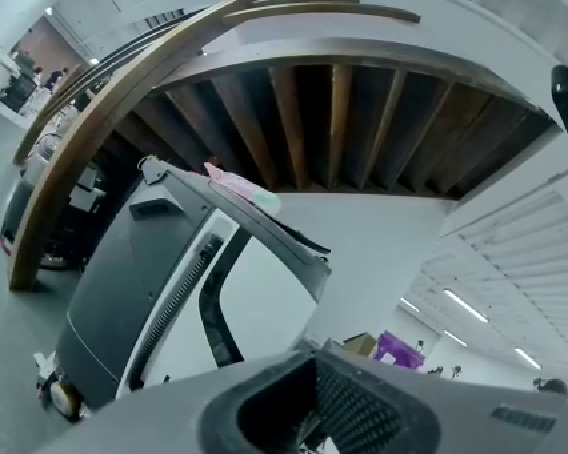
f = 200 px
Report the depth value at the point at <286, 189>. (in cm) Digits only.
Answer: 192.1
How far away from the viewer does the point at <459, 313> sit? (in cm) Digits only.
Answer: 323.8
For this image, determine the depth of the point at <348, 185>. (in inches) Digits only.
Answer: 71.7
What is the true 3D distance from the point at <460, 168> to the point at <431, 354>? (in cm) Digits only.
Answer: 554.4
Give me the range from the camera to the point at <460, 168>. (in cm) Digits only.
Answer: 123.1
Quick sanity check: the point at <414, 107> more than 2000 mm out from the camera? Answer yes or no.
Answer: no
